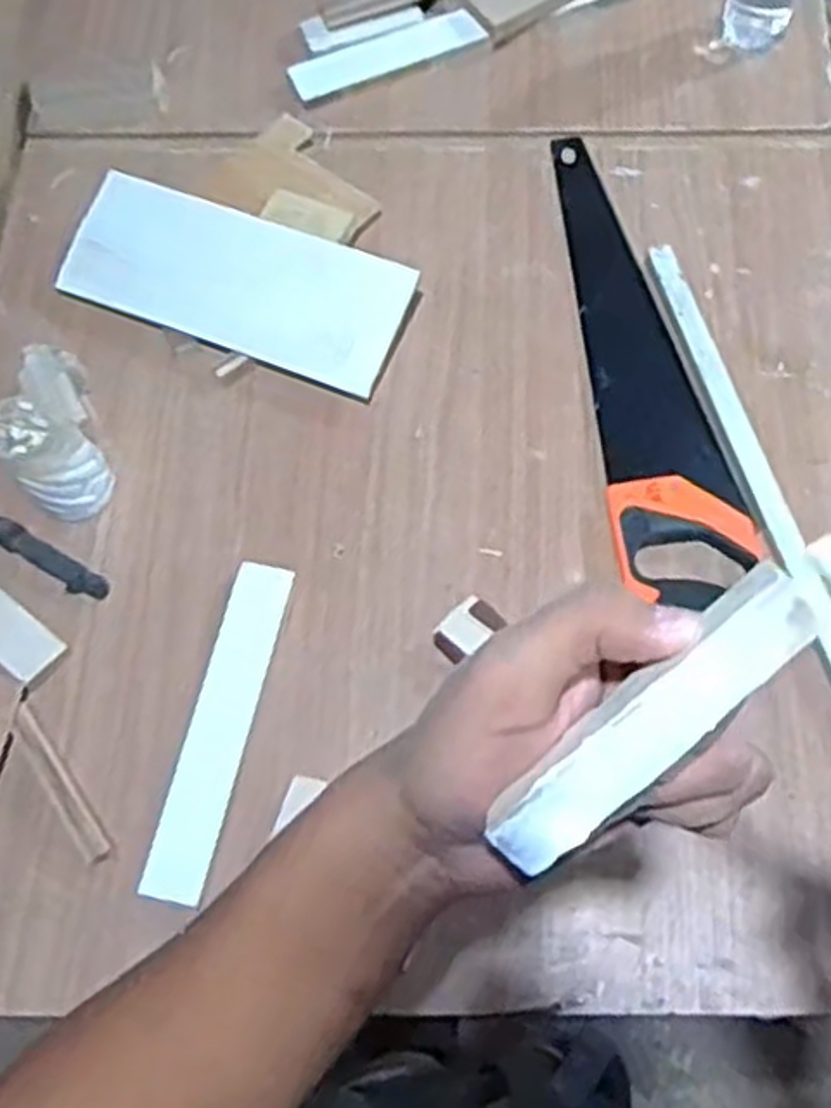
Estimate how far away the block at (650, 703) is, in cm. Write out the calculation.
Edge pixels: (503, 861), (796, 588)
Physical size ≈ 10.6 cm
Apparent size = √((796 − 503)² + (861 − 588)²) = 400 px
Focal length ≈ 1060 px
Distance from the camera = focal length × physical size / apparent size = 1060 × 10.6 / 400 = 28.1 cm
